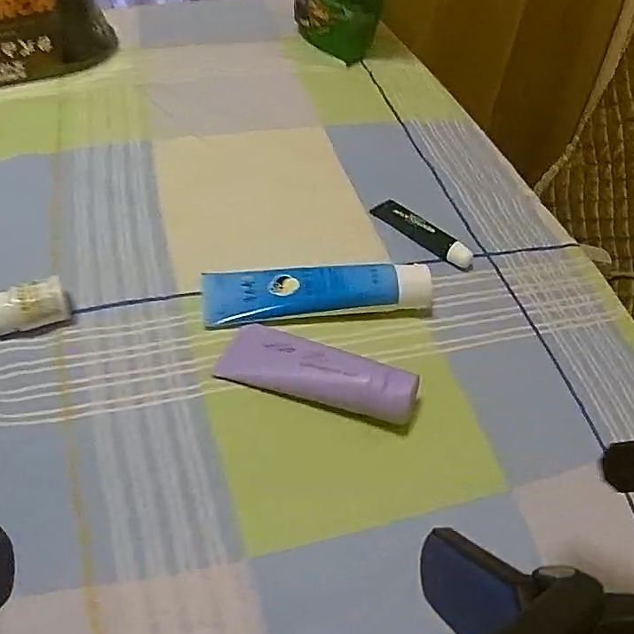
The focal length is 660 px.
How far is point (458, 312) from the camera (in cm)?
41.1
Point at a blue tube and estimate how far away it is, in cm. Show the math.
Pixel: (275, 293)
Endpoints: (203, 301), (432, 287)
Size in the image = √((432 - 203)² + (301 - 287)²) = 229 px
Real size ≈ 14.1 cm
Distance = focal length · real size / size in the image = 660 · 14.1 / 229 = 40.6 cm
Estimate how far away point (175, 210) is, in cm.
45.9
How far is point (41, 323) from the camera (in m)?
0.38
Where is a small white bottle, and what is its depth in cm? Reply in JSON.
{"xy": [28, 305], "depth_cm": 37.3}
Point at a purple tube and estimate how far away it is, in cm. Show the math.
Pixel: (260, 357)
Endpoints: (227, 348), (416, 399)
Size in the image = √((416 - 227)² + (399 - 348)²) = 196 px
Real size ≈ 11.0 cm
Distance = focal length · real size / size in the image = 660 · 11.0 / 196 = 37.0 cm
